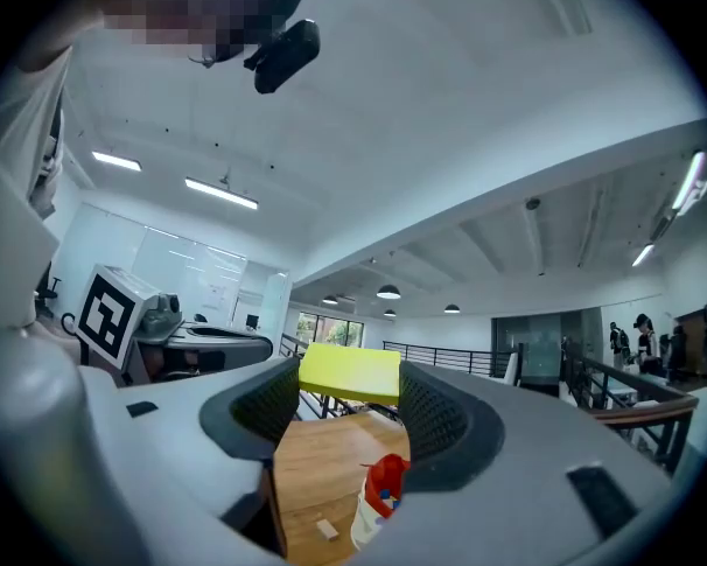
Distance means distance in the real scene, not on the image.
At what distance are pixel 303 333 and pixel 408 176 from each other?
22.087 feet

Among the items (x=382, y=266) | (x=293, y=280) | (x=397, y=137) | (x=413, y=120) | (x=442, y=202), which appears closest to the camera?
(x=442, y=202)

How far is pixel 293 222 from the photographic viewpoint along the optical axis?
157.00 inches

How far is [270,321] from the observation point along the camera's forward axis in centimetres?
383.2

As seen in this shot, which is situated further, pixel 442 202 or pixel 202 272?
pixel 202 272

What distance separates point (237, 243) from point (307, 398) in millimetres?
3272

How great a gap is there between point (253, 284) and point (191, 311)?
1586mm

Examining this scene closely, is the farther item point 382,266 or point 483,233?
point 382,266

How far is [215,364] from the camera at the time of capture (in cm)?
13.4

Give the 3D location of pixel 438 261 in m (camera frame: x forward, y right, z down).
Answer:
(5.194, 2.658, -0.651)

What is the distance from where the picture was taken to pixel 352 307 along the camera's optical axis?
24.342 ft

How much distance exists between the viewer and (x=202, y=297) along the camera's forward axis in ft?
9.079

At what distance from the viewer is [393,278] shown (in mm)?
6526

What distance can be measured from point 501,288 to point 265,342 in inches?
280.94

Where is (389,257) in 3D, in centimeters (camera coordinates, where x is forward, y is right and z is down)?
(522.5, 107.8, -77.7)

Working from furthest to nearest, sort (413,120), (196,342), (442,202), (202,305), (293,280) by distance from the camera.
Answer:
(293,280) → (202,305) → (413,120) → (442,202) → (196,342)

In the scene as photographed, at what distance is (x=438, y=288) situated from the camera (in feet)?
23.021

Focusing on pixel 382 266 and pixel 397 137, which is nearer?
pixel 397 137

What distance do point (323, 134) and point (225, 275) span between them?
10.235 feet

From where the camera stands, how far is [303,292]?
22.880 ft

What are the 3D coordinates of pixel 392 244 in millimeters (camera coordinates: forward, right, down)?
(1683, 385, -379)

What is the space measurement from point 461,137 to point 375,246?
1296 mm

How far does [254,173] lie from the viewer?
2633mm
